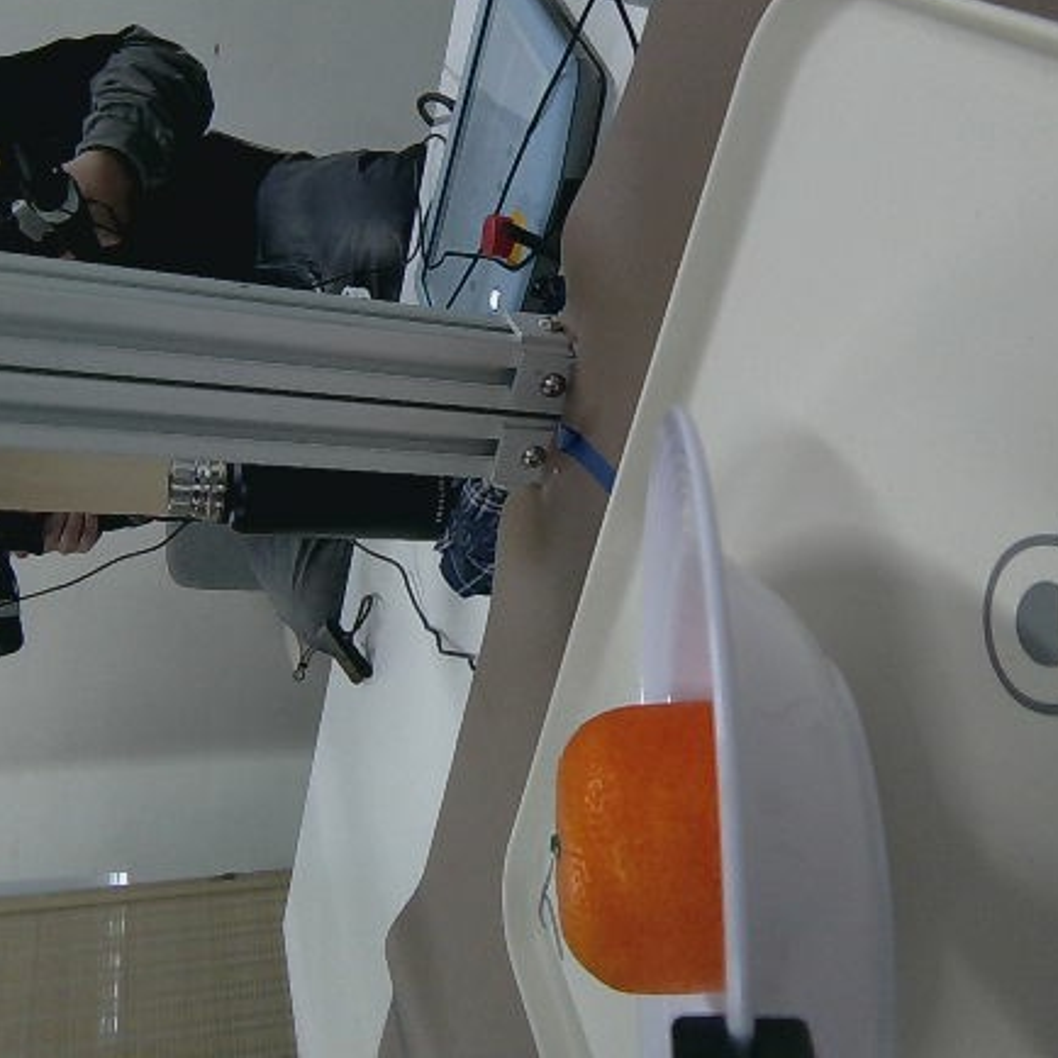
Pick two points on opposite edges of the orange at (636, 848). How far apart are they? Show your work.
Physical size: about 5.5 cm
Edges: (630, 708), (643, 993)
Apparent size = sqrt((643 - 630)^2 + (993 - 708)^2) = 285 px
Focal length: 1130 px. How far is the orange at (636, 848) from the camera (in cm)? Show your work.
Distance = focal length * physical size / apparent size = 1130 * 5.5 / 285 = 21.8 cm
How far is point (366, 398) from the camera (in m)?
0.437
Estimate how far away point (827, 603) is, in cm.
29.3
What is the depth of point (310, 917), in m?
1.393
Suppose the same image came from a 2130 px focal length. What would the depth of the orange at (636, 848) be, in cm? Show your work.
Distance = focal length * physical size / apparent size = 2130 * 5.5 / 285 = 41.1 cm
